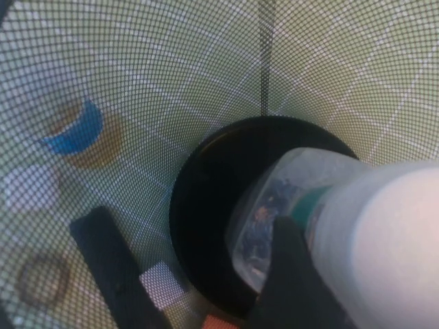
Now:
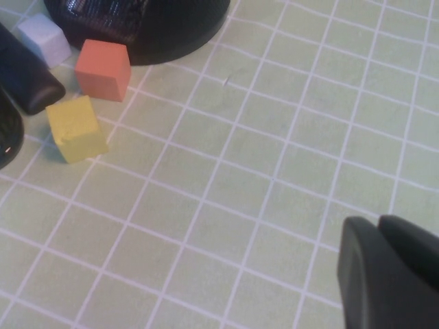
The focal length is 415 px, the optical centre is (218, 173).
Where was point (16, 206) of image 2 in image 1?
out of view
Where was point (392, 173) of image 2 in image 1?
out of view
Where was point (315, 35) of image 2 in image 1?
out of view
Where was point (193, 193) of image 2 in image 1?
out of view
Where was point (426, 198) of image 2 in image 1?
out of view
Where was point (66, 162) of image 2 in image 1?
out of view
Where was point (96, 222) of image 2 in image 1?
out of view
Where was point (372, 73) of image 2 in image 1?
out of view
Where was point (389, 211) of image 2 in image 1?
out of view
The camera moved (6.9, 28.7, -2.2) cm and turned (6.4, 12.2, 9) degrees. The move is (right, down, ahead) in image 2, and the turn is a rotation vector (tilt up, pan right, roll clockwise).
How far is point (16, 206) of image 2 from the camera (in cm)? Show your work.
In image 1: out of view, so can't triangulate
Depth by eye ≈ 32.5 cm
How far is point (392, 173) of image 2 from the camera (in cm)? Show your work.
In image 1: out of view, so can't triangulate
Depth by eye ≈ 35.1 cm
